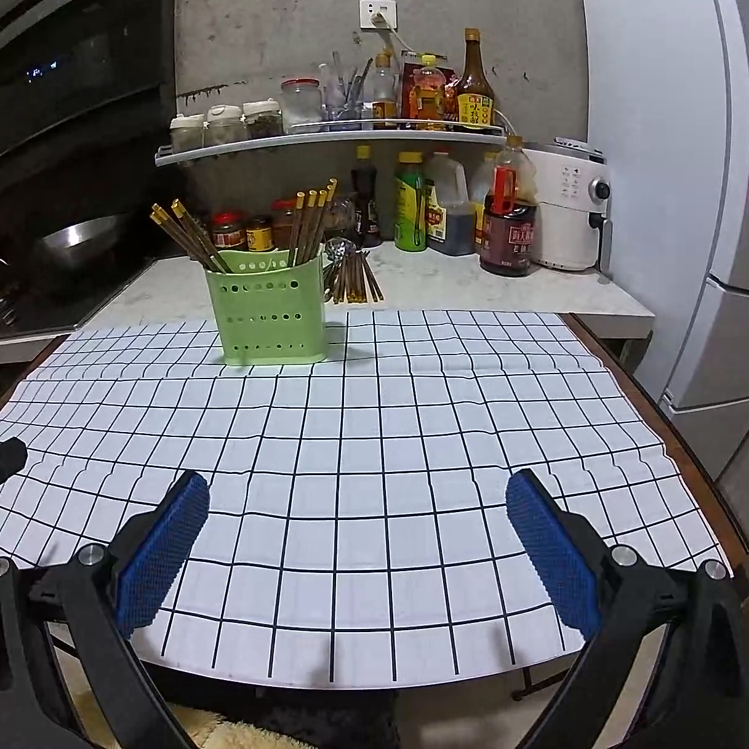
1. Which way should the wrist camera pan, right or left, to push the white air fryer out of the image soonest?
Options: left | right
left
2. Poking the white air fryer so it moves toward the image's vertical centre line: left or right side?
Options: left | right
right
